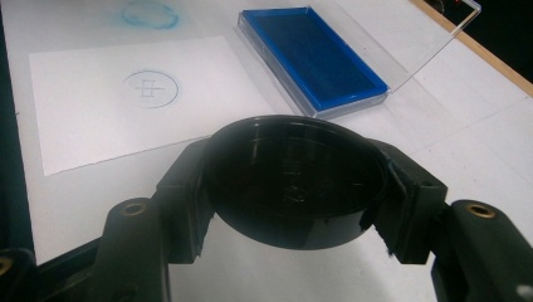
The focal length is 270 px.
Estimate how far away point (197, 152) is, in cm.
9.1
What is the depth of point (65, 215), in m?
0.137
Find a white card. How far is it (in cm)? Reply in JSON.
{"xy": [132, 98], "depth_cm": 19.0}
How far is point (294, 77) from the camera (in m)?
0.221
